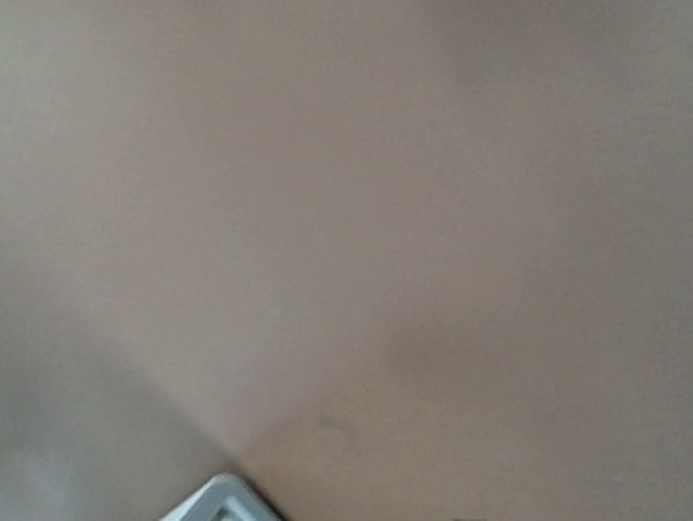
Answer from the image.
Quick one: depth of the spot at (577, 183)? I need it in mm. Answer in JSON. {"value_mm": 259}
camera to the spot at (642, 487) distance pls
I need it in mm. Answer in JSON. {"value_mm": 301}
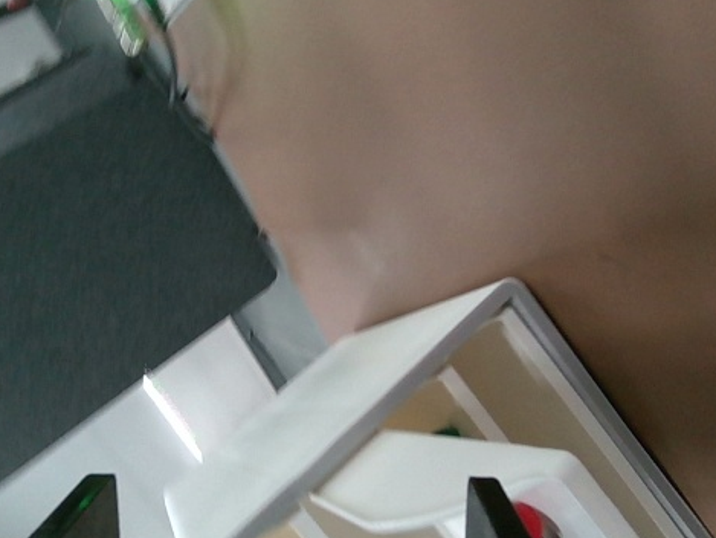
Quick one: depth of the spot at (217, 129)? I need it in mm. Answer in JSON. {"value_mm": 701}
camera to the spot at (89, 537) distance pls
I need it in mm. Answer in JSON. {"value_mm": 128}
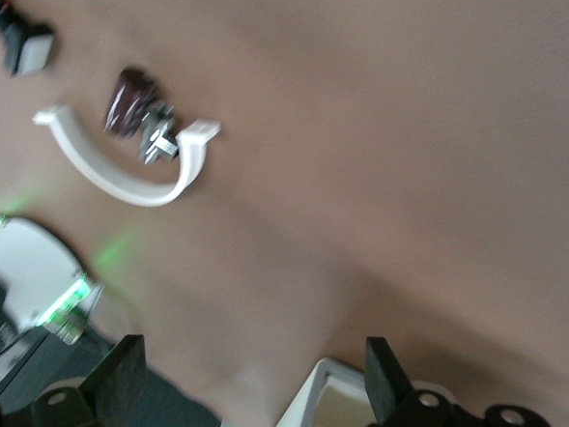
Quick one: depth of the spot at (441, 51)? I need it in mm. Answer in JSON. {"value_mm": 227}
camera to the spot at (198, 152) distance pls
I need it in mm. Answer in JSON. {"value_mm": 329}
